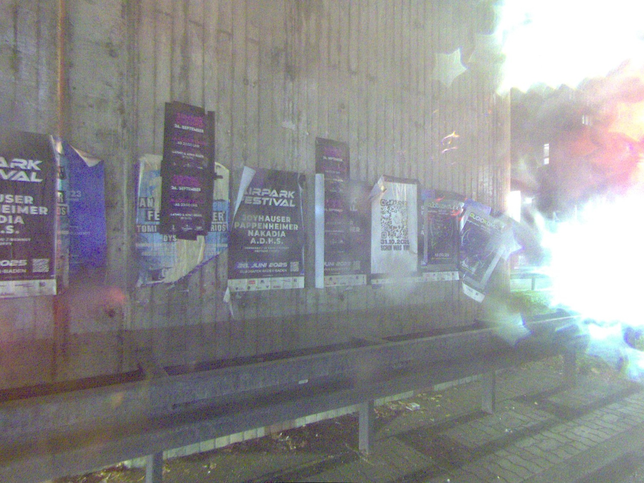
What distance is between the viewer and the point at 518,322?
22.7 ft

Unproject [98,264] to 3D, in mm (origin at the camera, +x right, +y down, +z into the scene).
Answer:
(-1301, 126, 2283)

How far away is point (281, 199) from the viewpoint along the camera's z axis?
2.92m

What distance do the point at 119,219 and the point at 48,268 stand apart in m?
0.44

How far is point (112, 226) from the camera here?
233cm

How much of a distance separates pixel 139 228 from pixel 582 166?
54.0 m

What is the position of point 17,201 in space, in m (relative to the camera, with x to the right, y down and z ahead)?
(-1.60, -0.20, 2.05)

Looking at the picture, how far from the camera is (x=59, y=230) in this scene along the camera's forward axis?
2.19 m

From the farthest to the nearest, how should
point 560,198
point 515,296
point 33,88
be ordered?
point 560,198 → point 515,296 → point 33,88

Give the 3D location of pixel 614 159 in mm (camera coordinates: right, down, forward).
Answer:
(37660, -10115, 51891)

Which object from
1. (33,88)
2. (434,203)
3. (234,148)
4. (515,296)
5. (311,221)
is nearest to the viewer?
(33,88)

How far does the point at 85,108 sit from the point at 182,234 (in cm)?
87

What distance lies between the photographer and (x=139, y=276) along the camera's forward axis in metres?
2.37

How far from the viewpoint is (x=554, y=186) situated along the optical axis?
43.2 metres

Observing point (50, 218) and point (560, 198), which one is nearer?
point (50, 218)

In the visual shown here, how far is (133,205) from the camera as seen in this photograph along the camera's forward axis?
93.2 inches

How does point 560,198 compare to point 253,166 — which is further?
point 560,198

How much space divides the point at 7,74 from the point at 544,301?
10.1m

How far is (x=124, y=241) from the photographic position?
7.68 ft

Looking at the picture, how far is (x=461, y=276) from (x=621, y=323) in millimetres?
1674

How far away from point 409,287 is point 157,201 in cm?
226

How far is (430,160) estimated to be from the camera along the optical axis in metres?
3.77

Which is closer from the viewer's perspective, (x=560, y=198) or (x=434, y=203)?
(x=434, y=203)
